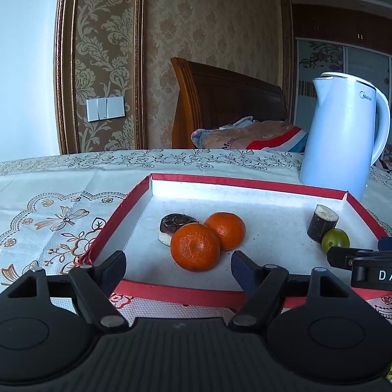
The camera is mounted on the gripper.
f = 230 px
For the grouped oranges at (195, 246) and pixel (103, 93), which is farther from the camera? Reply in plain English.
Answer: Between the grouped oranges at (195, 246) and pixel (103, 93), the greater distance from the camera belongs to pixel (103, 93).
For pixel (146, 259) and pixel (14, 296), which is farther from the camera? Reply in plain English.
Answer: Between pixel (146, 259) and pixel (14, 296), the greater distance from the camera belongs to pixel (146, 259).
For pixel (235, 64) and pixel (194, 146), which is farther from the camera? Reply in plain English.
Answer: Between pixel (235, 64) and pixel (194, 146), the greater distance from the camera belongs to pixel (235, 64).
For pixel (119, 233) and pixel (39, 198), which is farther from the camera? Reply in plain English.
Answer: Between pixel (119, 233) and pixel (39, 198), the greater distance from the camera belongs to pixel (39, 198).
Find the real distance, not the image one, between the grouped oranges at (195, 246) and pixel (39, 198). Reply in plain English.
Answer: The actual distance between the grouped oranges at (195, 246) and pixel (39, 198) is close to 0.286 m.
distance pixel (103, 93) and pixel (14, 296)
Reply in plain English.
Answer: The 3D distance between pixel (103, 93) and pixel (14, 296) comes to 0.909 m.
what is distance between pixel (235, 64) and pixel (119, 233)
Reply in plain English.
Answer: The real-world distance between pixel (235, 64) and pixel (119, 233) is approximately 1.754 m.
